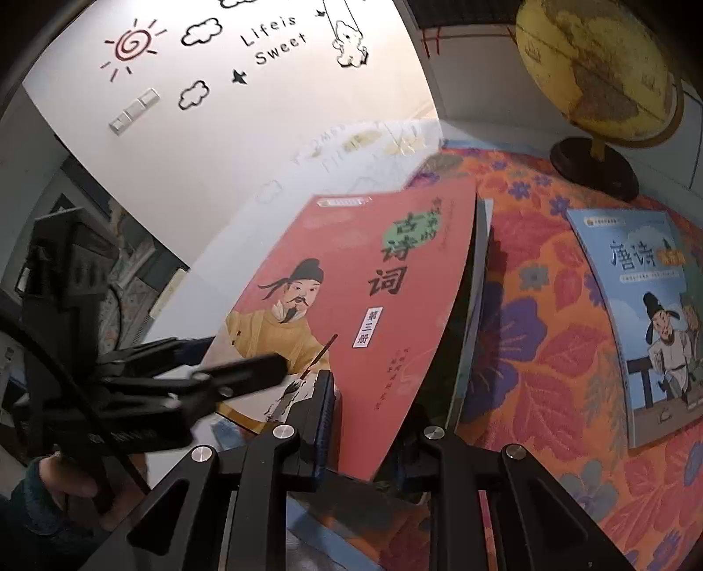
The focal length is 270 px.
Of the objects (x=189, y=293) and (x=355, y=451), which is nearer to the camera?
(x=355, y=451)

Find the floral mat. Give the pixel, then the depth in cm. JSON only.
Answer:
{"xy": [549, 352], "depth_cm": 15.2}

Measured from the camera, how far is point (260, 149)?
1.186 m

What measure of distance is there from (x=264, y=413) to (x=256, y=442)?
81 millimetres

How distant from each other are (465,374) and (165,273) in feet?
4.820

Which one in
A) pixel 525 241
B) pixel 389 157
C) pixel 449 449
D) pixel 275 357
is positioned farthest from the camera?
pixel 389 157

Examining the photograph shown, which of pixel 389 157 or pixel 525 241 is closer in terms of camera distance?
pixel 525 241

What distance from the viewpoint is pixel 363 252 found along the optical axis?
0.188 meters

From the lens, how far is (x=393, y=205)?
0.680ft

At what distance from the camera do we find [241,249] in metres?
0.403

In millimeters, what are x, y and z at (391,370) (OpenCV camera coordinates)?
(16, 26, 117)

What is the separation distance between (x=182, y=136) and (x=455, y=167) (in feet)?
4.122

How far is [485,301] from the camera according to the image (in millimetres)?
192

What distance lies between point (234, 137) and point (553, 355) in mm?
1478

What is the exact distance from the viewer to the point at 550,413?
133mm

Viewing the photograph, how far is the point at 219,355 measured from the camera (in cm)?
17.1

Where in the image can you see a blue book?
[637, 316]

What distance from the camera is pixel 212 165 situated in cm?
104.8

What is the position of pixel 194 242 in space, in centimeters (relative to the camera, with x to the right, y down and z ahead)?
(-80.1, -34.4, 115.2)
